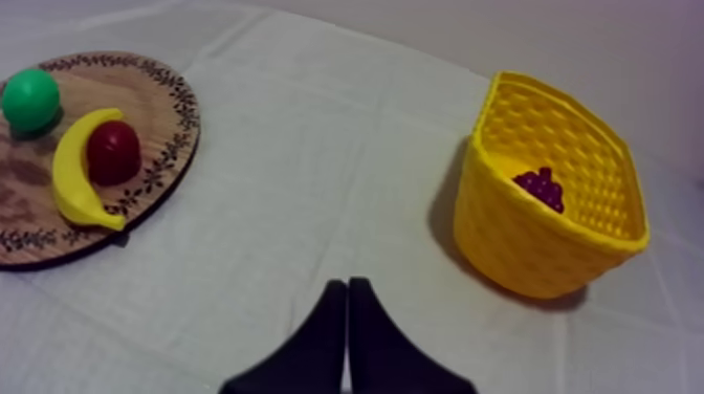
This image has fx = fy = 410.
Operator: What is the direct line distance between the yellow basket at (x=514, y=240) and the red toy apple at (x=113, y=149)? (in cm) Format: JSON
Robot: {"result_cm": 31.4}
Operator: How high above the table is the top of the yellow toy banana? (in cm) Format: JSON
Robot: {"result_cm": 3.5}
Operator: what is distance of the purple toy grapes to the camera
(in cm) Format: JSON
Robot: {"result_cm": 36.6}
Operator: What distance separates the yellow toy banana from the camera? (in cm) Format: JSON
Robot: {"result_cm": 24.1}
